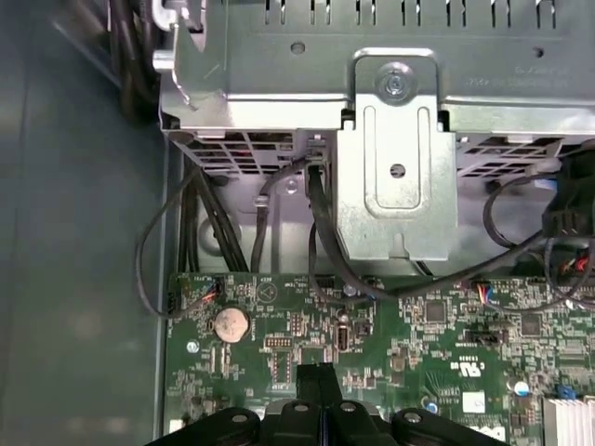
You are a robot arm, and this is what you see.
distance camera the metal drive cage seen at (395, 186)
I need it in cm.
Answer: 14.7cm
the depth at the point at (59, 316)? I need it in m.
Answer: 0.128m
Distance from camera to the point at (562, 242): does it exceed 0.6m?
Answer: No
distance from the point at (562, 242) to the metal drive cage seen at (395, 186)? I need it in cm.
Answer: 15.4cm
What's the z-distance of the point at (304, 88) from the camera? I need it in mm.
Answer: 151mm
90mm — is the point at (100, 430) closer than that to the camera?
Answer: No
